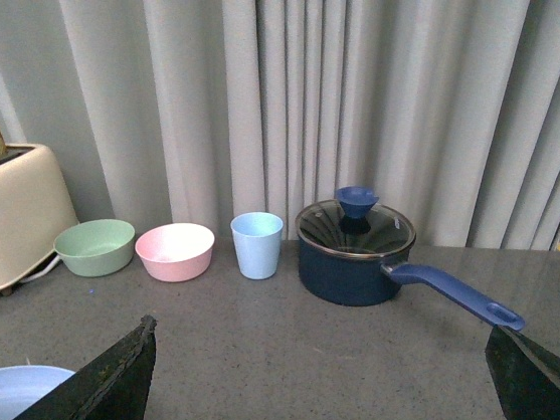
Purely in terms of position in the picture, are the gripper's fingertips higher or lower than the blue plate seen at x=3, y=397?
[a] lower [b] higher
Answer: b
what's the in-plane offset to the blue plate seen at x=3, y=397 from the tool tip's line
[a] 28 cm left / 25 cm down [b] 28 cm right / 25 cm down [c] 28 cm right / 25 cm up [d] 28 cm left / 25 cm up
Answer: a
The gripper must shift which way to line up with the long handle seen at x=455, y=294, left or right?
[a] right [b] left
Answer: a
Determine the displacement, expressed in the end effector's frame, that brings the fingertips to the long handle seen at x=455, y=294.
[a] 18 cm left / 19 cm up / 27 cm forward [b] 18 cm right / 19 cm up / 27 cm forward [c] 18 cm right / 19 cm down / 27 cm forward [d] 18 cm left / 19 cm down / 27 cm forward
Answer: c
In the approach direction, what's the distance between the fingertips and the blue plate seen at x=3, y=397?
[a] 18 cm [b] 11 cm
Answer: a
